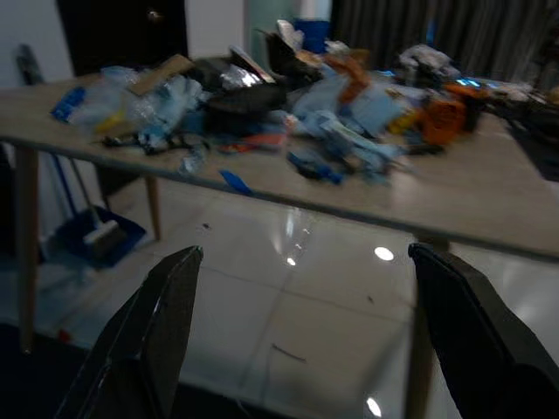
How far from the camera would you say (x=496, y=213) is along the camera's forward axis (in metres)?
0.42

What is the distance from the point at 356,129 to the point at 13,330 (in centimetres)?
115.9

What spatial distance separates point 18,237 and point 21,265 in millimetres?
77

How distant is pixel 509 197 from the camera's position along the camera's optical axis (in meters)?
0.45

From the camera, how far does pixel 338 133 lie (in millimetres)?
532

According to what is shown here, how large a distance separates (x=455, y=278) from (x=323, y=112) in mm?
557

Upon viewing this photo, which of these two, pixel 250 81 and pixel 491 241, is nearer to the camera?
pixel 491 241

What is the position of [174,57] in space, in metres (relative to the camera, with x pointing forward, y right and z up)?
(0.676, -0.202, 0.283)

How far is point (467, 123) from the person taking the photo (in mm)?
683

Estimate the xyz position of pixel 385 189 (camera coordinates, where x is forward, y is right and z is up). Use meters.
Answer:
(0.456, 0.136, 0.019)

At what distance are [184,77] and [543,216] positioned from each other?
1.953 ft

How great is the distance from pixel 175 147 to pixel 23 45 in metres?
0.92

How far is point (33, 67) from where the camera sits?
1.13 m

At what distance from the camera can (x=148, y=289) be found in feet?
0.28

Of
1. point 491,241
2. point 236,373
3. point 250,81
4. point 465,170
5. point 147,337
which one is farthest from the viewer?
point 236,373

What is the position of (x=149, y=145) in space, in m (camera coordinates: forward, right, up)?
(0.549, -0.202, 0.092)

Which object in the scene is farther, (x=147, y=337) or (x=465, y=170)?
(x=465, y=170)

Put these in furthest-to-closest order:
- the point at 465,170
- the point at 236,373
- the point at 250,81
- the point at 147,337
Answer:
the point at 236,373
the point at 250,81
the point at 465,170
the point at 147,337

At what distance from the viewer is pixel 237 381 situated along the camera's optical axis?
0.94m

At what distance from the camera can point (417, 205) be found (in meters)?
0.43

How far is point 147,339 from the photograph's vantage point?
0.07 metres

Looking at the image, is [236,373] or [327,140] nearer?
[327,140]

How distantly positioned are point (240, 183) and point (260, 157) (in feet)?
0.26
